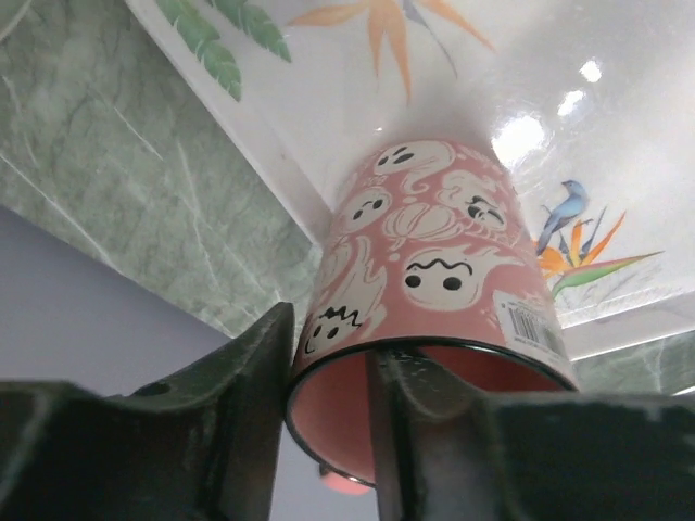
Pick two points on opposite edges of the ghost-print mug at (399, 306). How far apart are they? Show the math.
Physical span ≈ 9.0 cm
Opposite edges: (297, 354), (532, 244)
Span in the image = √((532 − 297)² + (354 − 244)²) = 259 px
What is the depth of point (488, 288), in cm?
12.0
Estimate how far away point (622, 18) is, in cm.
15.4
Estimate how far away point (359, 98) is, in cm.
18.2
